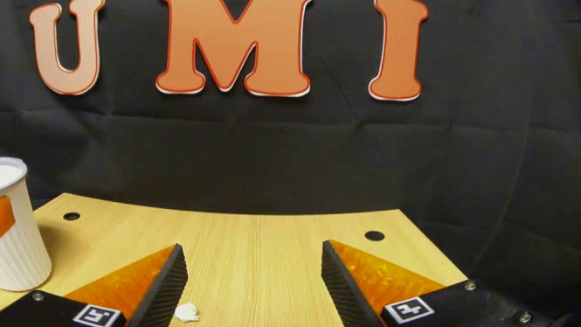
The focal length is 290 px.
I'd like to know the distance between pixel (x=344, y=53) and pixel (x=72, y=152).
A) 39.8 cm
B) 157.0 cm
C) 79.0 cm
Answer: C
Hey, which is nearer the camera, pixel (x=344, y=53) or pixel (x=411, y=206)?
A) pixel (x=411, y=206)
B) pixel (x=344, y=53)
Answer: B
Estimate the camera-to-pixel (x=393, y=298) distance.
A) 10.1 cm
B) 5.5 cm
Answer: A
